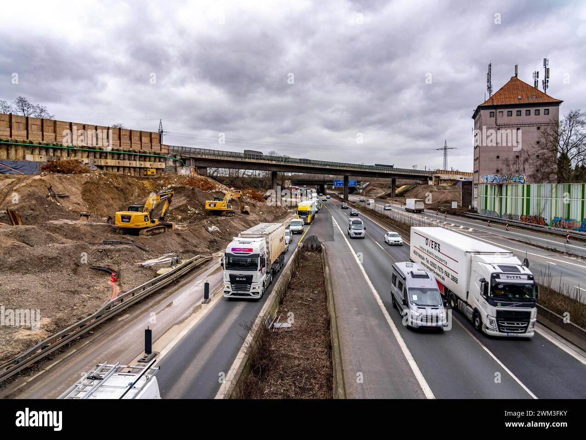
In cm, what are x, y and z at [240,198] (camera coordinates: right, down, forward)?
(-869, -352, 5711)

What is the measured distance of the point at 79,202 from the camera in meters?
42.1

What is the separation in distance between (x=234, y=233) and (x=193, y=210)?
914cm

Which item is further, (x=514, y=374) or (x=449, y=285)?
(x=449, y=285)

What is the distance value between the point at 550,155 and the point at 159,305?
70.2 meters

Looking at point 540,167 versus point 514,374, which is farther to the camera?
point 540,167

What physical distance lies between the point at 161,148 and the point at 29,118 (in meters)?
23.4

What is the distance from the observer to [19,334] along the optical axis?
583 inches

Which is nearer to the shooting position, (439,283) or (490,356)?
(490,356)

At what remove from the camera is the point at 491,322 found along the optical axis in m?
14.7

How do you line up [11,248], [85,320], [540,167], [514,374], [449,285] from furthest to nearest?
[540,167]
[11,248]
[449,285]
[85,320]
[514,374]

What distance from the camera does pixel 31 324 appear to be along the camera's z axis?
51.9 ft

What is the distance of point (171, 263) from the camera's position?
90.1 ft

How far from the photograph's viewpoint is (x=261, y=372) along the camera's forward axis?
11.7 meters

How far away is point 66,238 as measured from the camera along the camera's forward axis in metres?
28.5

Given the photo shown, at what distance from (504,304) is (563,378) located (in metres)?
3.18

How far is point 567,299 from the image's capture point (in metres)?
17.7

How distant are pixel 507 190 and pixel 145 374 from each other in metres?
62.3

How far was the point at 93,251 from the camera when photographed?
2605cm

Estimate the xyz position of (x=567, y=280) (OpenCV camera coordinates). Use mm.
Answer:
(18323, 4036, 23139)

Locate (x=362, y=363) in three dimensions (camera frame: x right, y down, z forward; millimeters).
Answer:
(2572, 5335, 12840)

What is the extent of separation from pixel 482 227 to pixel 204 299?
4579 centimetres

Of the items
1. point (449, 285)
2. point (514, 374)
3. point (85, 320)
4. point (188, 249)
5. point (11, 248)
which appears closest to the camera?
point (514, 374)
